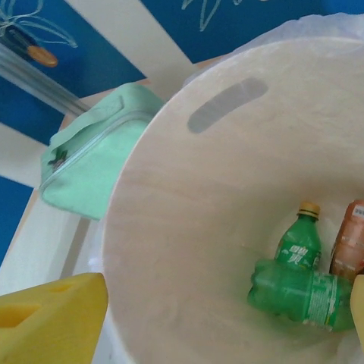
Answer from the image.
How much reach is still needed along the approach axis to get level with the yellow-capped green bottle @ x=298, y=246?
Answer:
0.249 meters along the approach axis.
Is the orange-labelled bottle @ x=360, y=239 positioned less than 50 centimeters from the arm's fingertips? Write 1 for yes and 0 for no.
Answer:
1
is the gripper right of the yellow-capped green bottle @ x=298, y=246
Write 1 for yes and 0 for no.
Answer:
0
